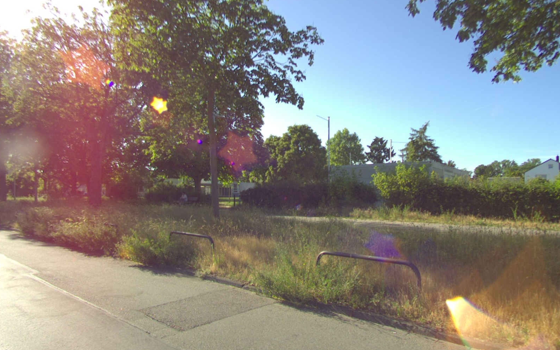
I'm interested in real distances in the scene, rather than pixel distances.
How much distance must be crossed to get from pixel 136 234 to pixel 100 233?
1.45m

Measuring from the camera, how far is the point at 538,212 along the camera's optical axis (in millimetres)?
12967

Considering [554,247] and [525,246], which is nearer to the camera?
[554,247]

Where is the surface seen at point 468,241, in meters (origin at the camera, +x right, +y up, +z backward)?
(4.15, -1.43, -7.88)

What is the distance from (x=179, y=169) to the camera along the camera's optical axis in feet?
95.2

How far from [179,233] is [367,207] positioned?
10540mm

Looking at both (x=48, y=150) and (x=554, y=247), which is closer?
(x=554, y=247)

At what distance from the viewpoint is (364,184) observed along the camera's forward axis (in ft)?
57.4

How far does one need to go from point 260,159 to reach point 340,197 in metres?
13.8

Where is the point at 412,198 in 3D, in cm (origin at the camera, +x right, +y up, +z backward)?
(582, -100, -1560)

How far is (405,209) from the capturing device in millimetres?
15714

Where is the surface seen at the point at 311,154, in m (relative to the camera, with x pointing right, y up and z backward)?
(3.75, 2.43, -42.47)

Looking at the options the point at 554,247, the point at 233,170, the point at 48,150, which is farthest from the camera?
the point at 233,170

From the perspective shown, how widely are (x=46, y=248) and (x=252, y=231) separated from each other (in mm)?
5542

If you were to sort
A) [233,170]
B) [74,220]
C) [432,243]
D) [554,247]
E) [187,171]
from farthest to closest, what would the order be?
[233,170] > [187,171] > [74,220] > [432,243] > [554,247]

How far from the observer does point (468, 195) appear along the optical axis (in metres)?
14.4

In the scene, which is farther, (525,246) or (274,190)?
(274,190)

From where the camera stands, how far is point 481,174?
1441 cm

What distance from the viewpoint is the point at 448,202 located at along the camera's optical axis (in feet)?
48.3

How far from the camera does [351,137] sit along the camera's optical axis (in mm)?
68393

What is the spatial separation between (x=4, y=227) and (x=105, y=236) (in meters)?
9.08

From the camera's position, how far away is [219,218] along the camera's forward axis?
10216 mm

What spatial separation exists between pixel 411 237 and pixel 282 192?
11.7 meters
